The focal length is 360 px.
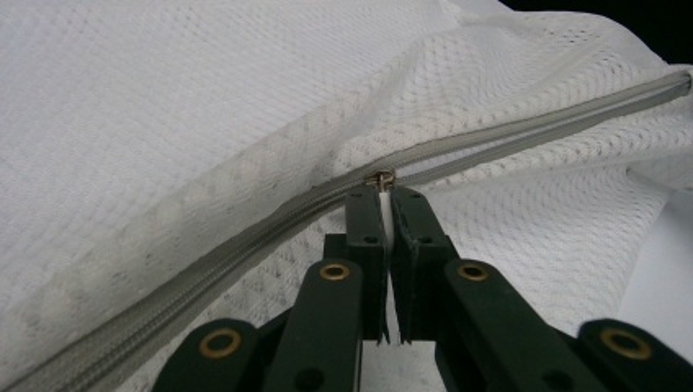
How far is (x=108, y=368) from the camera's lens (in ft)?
0.274

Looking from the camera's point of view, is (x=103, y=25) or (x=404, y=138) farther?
(x=103, y=25)

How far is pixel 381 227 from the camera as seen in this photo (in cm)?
8.4

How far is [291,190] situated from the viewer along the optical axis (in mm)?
113

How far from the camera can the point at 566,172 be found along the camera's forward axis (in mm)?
168

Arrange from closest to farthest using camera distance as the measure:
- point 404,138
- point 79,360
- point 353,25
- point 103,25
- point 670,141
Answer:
point 79,360
point 404,138
point 670,141
point 103,25
point 353,25

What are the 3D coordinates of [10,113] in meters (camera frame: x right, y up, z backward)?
(-0.134, 0.033, -0.141)

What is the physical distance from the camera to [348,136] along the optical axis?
125mm

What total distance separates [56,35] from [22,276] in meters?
0.135

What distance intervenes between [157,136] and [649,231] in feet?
0.814

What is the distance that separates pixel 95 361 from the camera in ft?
0.272

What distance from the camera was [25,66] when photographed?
15.8 cm

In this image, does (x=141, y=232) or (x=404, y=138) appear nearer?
(x=141, y=232)

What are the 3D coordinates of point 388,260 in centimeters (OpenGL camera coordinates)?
(1.0, -1.6, -9.0)

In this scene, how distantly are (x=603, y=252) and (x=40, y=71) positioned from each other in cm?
27.4

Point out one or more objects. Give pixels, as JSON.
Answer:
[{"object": "white mesh laundry bag", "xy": [203, 106]}]

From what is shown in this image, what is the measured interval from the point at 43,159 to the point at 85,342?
85 mm

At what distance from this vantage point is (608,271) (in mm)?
162
